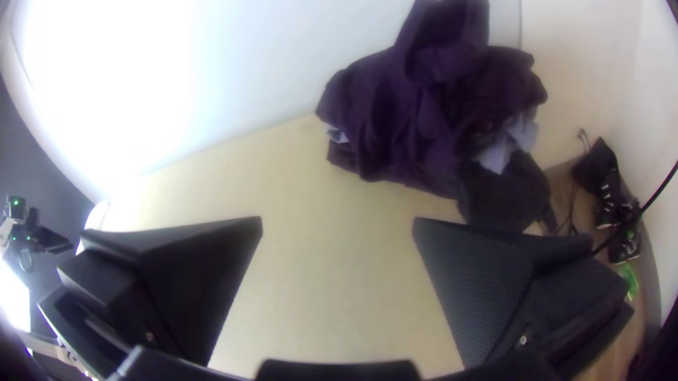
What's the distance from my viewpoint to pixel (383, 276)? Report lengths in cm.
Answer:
26.0 cm.
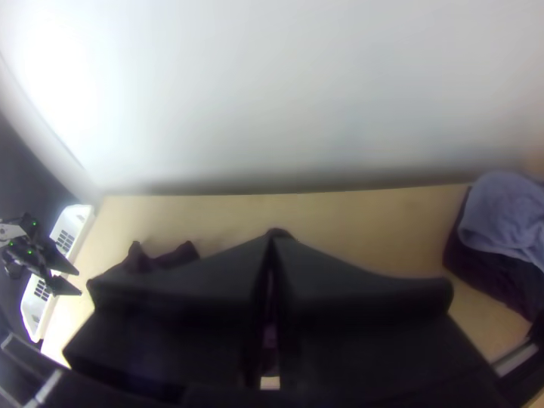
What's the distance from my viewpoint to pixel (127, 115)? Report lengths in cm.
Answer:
61.4 cm.
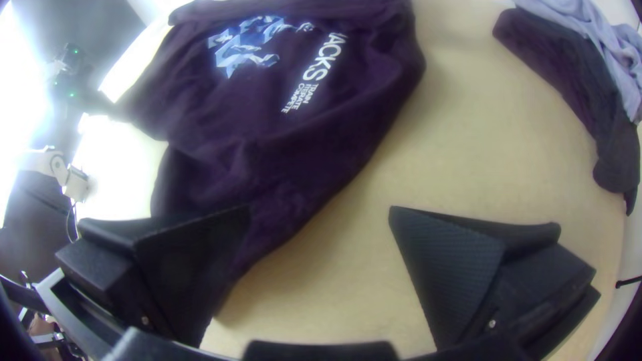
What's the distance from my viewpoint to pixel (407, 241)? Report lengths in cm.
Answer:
9.0 cm.
